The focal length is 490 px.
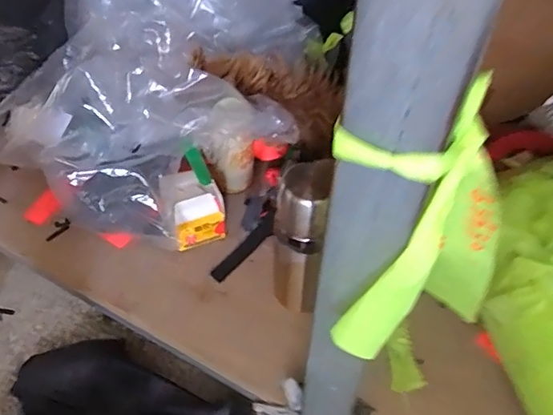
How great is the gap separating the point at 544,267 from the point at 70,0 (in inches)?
28.58

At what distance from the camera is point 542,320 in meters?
0.420

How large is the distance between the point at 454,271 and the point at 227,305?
1.125 feet

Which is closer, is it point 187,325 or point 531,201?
point 531,201

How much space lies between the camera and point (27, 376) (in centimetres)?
68.5

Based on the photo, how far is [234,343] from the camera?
22.37 inches

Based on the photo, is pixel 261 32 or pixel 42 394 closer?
pixel 42 394

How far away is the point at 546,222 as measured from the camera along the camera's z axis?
1.434 feet

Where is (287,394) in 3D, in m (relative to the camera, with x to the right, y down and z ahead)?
(0.011, 0.195, 0.512)

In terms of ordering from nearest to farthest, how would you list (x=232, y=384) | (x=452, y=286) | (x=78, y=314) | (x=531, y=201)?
(x=452, y=286)
(x=531, y=201)
(x=232, y=384)
(x=78, y=314)

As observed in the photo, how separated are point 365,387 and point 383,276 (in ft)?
1.037

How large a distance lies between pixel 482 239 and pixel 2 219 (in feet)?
2.121

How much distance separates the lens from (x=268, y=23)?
76.9cm

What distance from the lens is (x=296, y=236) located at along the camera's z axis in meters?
0.493

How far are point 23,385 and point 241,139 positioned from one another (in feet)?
1.496

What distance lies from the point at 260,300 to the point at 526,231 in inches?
12.43

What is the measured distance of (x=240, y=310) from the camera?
1.993ft

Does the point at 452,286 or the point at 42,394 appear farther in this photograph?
the point at 42,394

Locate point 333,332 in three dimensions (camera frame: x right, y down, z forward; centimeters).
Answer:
(3.6, 7.9, 30.9)

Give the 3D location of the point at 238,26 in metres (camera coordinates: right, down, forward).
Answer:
(-0.060, -0.284, 0.769)

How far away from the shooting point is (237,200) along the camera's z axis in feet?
2.305

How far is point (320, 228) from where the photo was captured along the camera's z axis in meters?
0.483

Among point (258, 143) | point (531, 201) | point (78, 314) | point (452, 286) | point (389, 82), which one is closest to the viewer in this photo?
point (389, 82)
